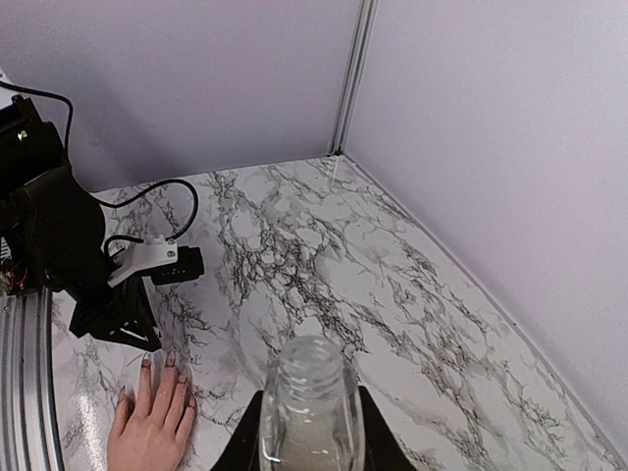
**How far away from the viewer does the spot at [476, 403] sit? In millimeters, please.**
398 millimeters

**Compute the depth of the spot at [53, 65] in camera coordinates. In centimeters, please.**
46.2 centimeters

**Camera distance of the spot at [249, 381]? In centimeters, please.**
39.2 centimeters

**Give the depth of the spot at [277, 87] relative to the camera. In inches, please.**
29.5 inches

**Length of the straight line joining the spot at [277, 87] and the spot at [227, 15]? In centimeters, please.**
21.7 centimeters

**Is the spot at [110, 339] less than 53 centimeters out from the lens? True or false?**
True

